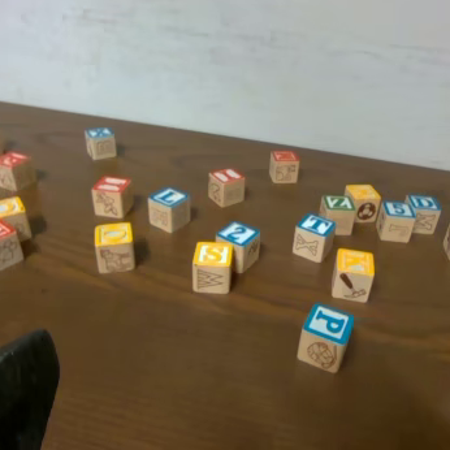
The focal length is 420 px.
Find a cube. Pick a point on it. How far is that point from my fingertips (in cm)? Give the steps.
Where the fingertips would meet: at (265, 369), depth ~ 9.5 cm
Cube: at (327, 330), depth ~ 28.5 cm
Ahead = object depth - fingertip depth = 28.5 - 9.5 = 19.0 cm
Right of the fingertips ~ 4.1 cm
Down from the fingertips ~ 4.4 cm
Total distance = sqrt(ahead**2 + right**2 + down**2) = sqrt(19.0**2 + 4.1**2 + 4.4**2) = 19.9 cm
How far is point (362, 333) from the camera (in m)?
0.327
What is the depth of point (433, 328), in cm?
33.9
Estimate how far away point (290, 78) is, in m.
0.577
